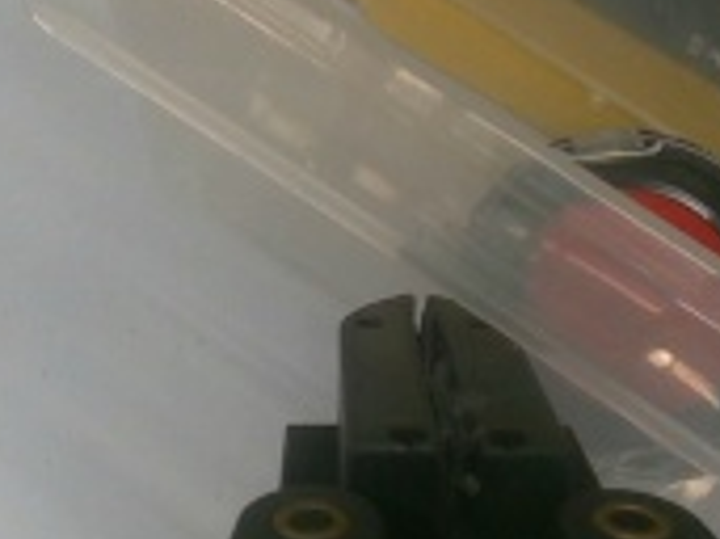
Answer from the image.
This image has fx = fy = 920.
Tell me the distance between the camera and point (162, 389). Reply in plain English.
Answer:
The camera is separated from point (162, 389) by 0.179 metres.
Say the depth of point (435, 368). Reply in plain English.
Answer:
The picture puts point (435, 368) at a depth of 0.101 metres.
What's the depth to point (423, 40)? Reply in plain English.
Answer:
Seen from the camera, point (423, 40) lies at a depth of 0.199 metres.
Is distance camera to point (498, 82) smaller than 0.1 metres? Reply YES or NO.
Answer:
NO
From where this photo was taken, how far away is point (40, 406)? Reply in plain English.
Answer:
In camera coordinates, point (40, 406) has a depth of 0.175 metres.
